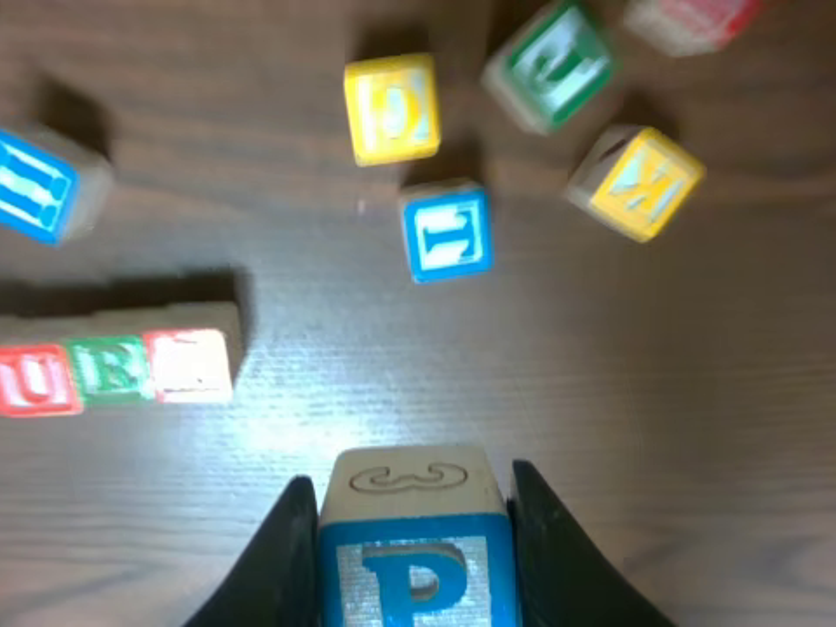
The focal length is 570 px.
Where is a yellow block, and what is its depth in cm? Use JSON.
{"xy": [391, 84], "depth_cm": 19.0}
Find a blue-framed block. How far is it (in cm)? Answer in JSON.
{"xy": [23, 183], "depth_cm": 19.3}
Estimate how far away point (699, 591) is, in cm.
32.0
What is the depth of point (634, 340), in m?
0.263
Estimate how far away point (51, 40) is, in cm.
20.6
